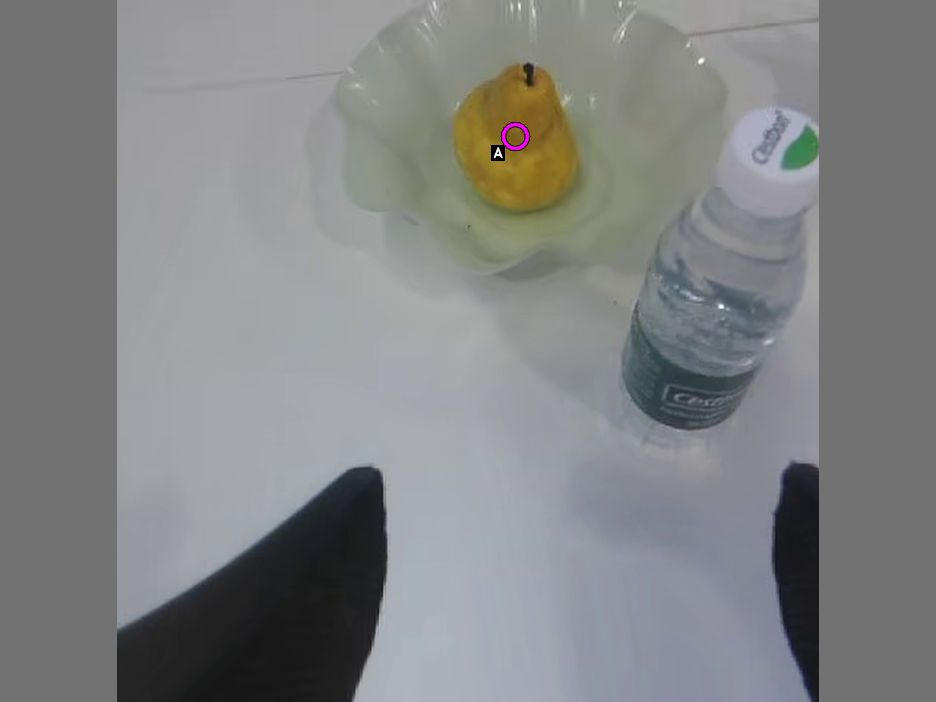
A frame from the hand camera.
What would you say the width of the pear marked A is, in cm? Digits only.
6.4
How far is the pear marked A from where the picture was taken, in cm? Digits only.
37.4
